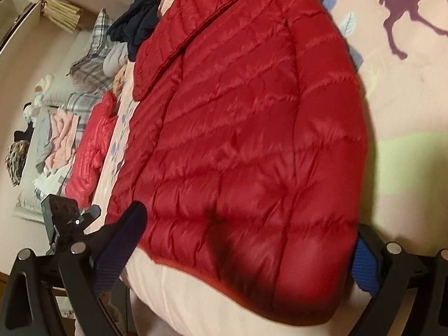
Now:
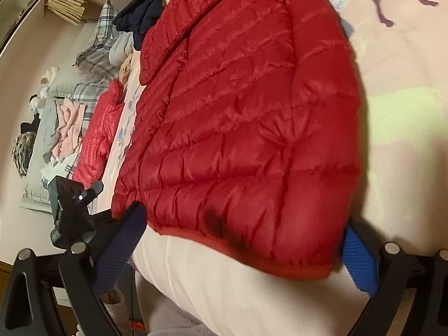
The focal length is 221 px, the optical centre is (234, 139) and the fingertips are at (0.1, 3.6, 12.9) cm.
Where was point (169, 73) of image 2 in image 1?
[163, 92]
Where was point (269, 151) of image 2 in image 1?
[269, 199]
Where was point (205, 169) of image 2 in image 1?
[202, 208]
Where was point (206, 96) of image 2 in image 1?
[202, 125]
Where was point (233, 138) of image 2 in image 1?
[231, 178]
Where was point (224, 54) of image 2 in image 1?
[221, 78]
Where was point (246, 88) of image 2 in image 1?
[244, 122]
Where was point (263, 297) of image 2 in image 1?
[262, 334]
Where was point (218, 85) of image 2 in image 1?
[214, 113]
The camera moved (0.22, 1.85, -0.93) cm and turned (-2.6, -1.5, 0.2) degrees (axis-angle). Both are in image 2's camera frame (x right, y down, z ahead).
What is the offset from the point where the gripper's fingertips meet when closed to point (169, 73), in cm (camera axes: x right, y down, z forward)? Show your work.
In image 1: (163, 92)
Lens distortion: small
Without the rotation = (163, 92) rotated by (2.6, 1.5, -0.2) degrees = (168, 82)
Shift in y = 82 - 73 = 9 px, too small to triangulate
Estimated depth ≈ 31.7 cm
Right of the camera ≈ -9.9 cm
Down from the camera ≈ -10.1 cm
From the fingertips = (right, down, depth) - fingertips = (-9.9, -10.1, 31.7) - (0.1, 3.6, 12.9) = (-10.0, -13.7, 18.8) cm
Would closing now pinch that exact spot? no
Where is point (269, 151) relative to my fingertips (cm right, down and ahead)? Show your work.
In image 1: (269, 199)
Lens distortion: small
Without the rotation = (269, 199) rotated by (2.6, 1.5, -0.2) degrees = (275, 188)
Shift in y = 188 - 151 = 37 px
Pixels from centre = 188 - 139 = 49 px
Depth = (focal length · move down - pixels from centre · move ahead) / shift = (221 · 1.85 - 49 · (-0.93)) / 37 = (408.85 - (-45.57)) / 37 = 454.42 / 37 = 12.3 cm
Right of the camera = (x - centre x) · depth / focal length = (269 - 234) · 12.3 / 221 = 1.9 cm
Down from the camera = (y - centre y) · depth / focal length = (151 - 139) · 12.3 / 221 = 0.7 cm
From the fingertips = (right, down, depth) - fingertips = (1.9, 0.7, 12.3) - (0.1, 3.6, 12.9) = (1.8, -2.9, -0.6) cm
Would closing now pinch that exact spot? no
